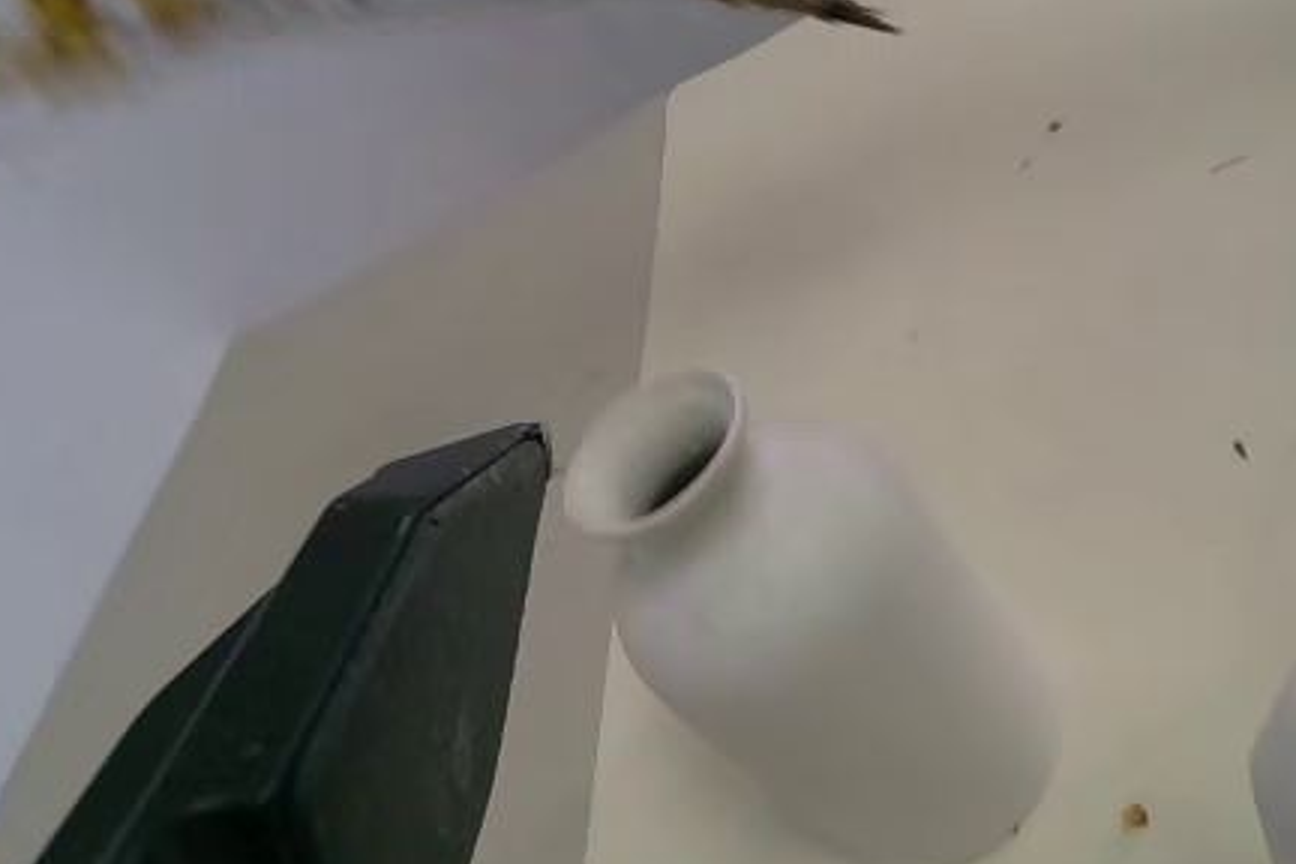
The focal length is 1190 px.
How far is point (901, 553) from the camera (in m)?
0.29
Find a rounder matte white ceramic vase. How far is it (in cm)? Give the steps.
Pixel: (805, 613)
Endpoints: (700, 730), (922, 508)
Span in pixels = sqrt((922 - 700)**2 + (730 - 508)**2) = 314 px
Physical span ~ 7.7 cm
Depth = focal length * physical span / span in pixels = 1190 * 7.7 / 314 = 29.2 cm
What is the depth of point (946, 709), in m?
0.31
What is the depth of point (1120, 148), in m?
0.48
